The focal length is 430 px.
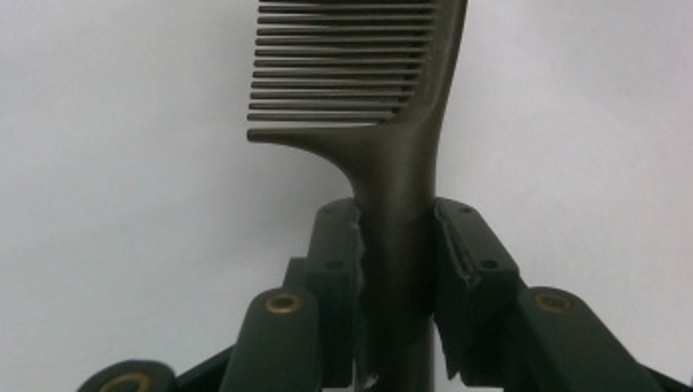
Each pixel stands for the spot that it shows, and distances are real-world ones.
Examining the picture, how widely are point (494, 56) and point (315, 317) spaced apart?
159 mm

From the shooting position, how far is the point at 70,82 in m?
0.149

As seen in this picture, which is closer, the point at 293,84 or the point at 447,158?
the point at 293,84

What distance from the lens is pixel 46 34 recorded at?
0.153 metres

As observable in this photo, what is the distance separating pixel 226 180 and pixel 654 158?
18.0 cm

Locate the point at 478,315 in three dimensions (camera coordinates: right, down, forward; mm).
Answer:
(23, 21, 74)

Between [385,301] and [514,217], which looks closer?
[385,301]

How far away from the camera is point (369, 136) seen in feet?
0.279

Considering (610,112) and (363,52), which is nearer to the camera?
(363,52)

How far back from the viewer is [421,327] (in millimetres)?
90

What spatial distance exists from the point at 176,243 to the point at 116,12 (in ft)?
0.296

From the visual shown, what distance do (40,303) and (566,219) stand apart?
0.607 feet

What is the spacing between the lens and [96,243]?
0.136 meters

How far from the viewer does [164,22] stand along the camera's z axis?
0.533 ft

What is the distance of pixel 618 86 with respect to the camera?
194 millimetres

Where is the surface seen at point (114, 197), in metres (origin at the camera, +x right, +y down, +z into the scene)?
(-0.076, 0.001, 0.141)

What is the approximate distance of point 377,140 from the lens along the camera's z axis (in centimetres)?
8.5
